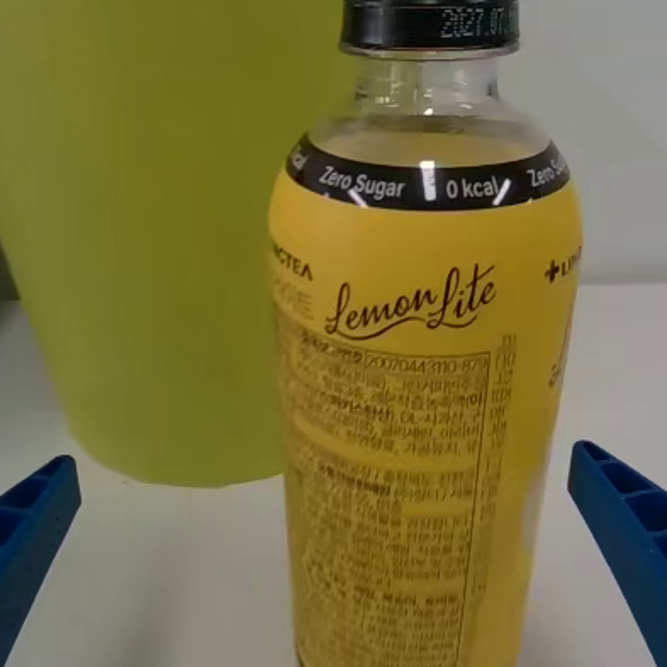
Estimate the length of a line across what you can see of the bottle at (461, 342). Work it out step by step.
True span ≈ 5.6 cm
Edges: (277, 342), (567, 342)
Span in pixels = 567 − 277 = 290 px
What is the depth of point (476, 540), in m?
0.135
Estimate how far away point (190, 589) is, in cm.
23.2
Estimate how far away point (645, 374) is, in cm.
34.4
